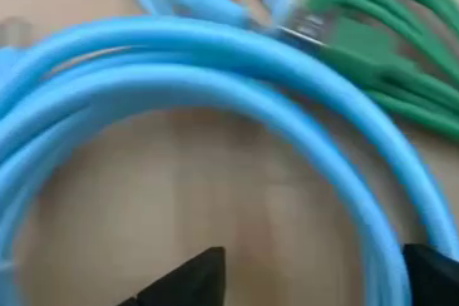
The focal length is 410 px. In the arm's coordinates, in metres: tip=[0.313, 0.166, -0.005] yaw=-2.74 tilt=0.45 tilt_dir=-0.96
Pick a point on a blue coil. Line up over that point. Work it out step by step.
Blue coil: at (184, 102)
Where the gripper would land: (313, 259)
Offset right in the image ≈ -0.030 m
Offset up in the image ≈ 0.039 m
Image right, in the arm's axes = (cos(yaw), sin(yaw)) = (cos(-2.74), sin(-2.74)) = (-0.920, -0.391)
Image up, in the arm's axes = (-sin(yaw), cos(yaw)) = (0.391, -0.920)
Move = offset right · image right + offset up · image up = -0.030 · (-0.920, -0.391) + 0.039 · (0.391, -0.920) = (0.043, -0.024) m
New position = tip + move = (0.313, 0.166) + (0.043, -0.024) = (0.356, 0.142) m
Distance to move = √(0.043² + (-0.024)²) = 0.049 m
Lined up before moving (within 0.02 m)? 0.049 ≥ 0.02, so no
